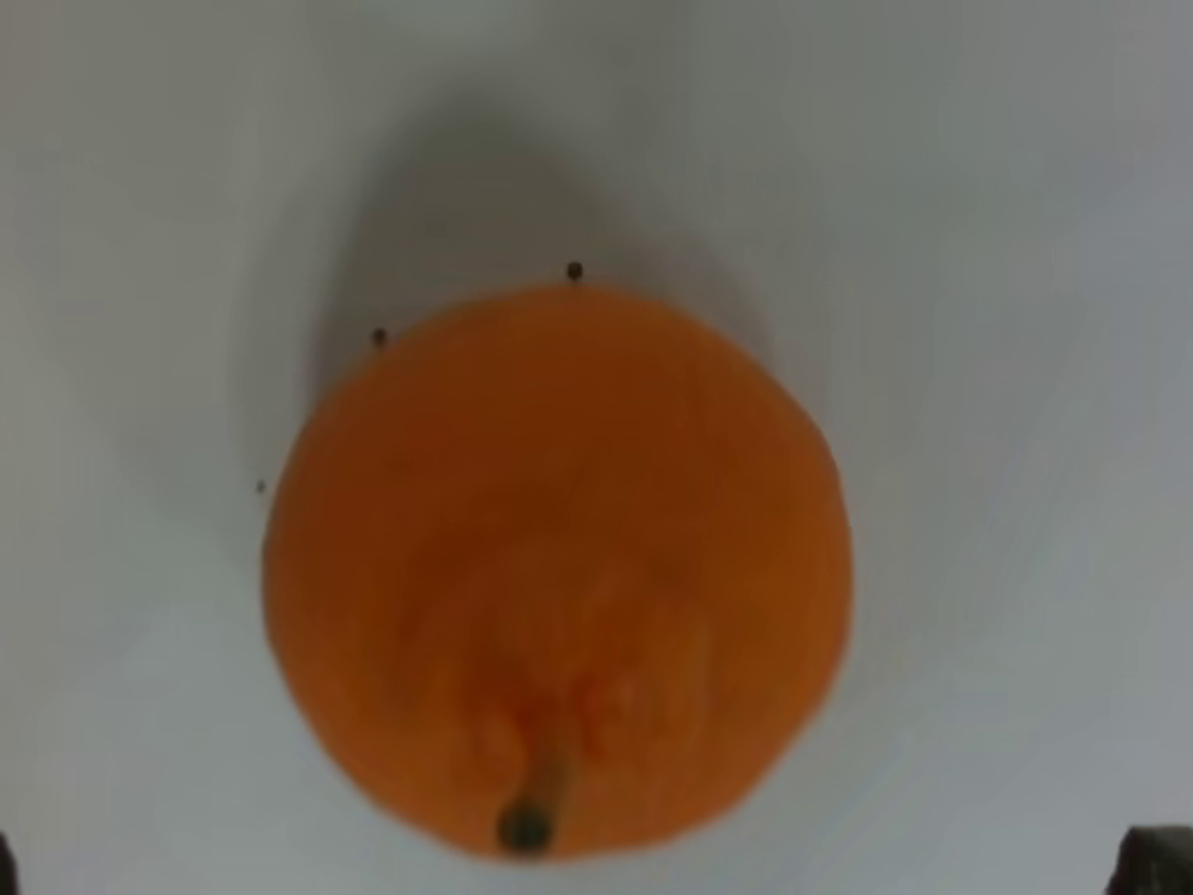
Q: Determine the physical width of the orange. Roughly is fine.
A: 8cm
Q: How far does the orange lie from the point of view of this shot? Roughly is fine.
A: 17cm
